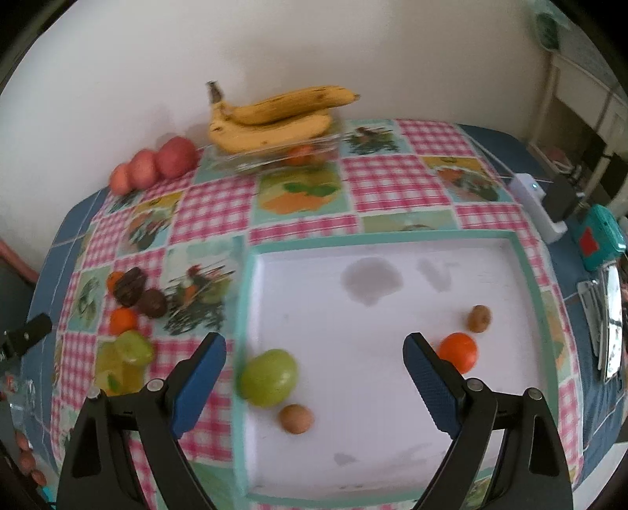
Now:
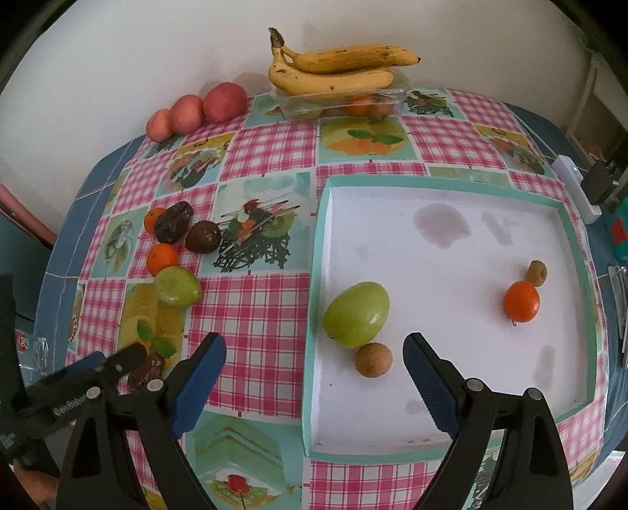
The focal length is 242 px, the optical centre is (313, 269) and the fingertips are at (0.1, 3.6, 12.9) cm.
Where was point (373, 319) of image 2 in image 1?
[278, 386]
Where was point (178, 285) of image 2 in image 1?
[135, 349]
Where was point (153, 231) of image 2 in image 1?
[113, 295]
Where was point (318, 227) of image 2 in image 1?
[241, 299]
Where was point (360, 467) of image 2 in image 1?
[301, 508]
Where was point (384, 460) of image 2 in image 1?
[320, 504]
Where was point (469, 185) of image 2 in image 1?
[400, 236]
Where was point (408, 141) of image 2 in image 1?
[343, 190]
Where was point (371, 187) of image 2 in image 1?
[295, 251]
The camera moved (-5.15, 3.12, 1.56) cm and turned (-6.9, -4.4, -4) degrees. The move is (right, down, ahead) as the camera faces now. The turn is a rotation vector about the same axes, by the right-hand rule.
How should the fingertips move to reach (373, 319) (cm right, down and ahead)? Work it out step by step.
Same point in image 1: (278, 386)
Lens distortion: too large to triangulate
Depth by eye ~ 15.3 cm
Right of the camera = (x - centre x) * depth / focal length = (373 - 313) * 15.3 / 242 = 3.8 cm
Down from the camera = (y - centre y) * depth / focal length = (319 - 269) * 15.3 / 242 = 3.2 cm
From the fingertips = (right, down, depth) - fingertips = (3.8, 3.2, 15.3) - (0.1, 3.6, 12.9) = (3.7, -0.4, 2.4) cm
Is that point where the fingertips would close? no
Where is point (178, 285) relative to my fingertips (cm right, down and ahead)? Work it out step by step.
Same point in image 1: (135, 349)
Lens distortion: too large to triangulate
Depth by eye ~ 19.4 cm
Right of the camera ~ -12.2 cm
Down from the camera ~ 1.4 cm
From the fingertips = (right, down, depth) - fingertips = (-12.2, 1.4, 19.4) - (0.1, 3.6, 12.9) = (-12.3, -2.2, 6.5) cm
Is that point where the fingertips would close? no
